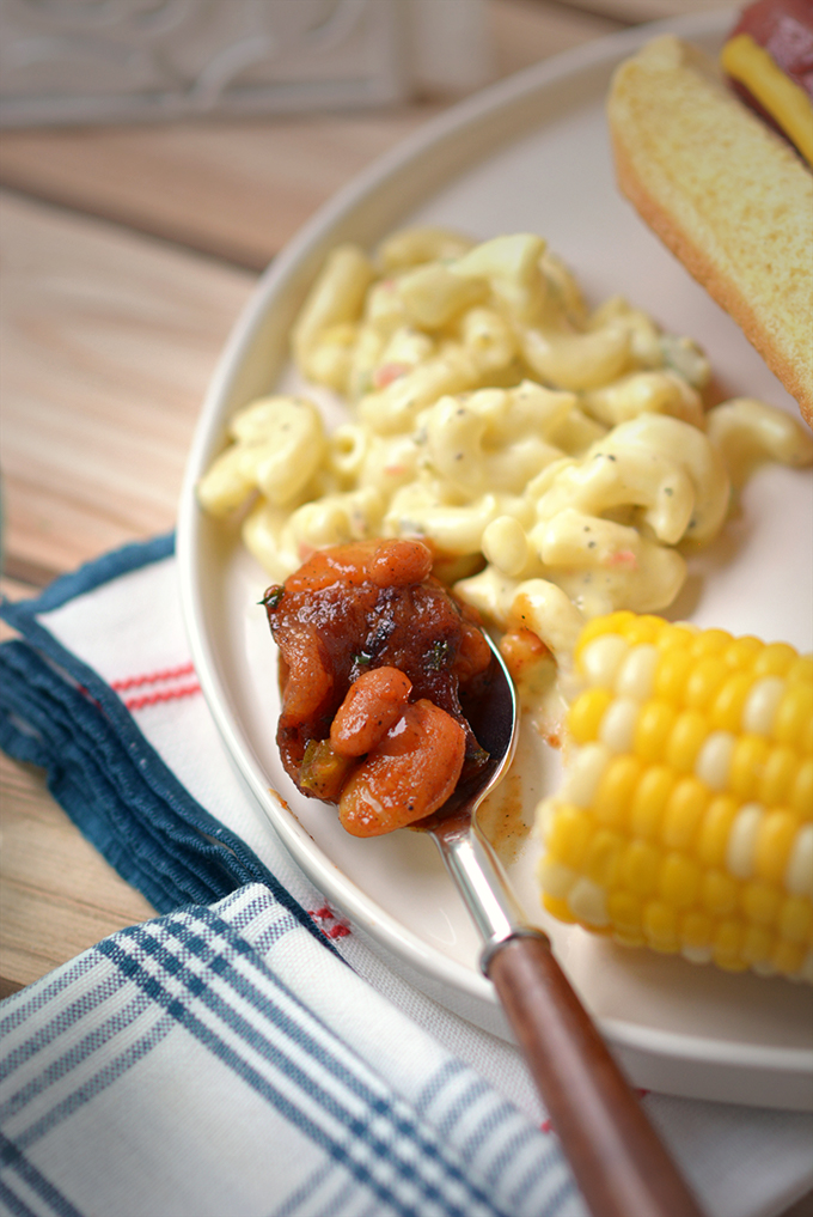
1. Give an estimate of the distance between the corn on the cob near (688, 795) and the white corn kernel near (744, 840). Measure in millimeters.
9 millimeters or so.
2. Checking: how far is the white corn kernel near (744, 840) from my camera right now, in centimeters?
It's roughly 19.2 centimeters from the lens.
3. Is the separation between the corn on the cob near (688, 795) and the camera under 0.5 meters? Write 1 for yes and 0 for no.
1
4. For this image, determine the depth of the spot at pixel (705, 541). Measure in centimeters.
Depth: 26.0 centimeters.
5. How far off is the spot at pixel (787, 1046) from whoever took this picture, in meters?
The spot at pixel (787, 1046) sits about 0.206 meters away.
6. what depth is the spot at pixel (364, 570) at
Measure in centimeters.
Depth: 23.8 centimeters.
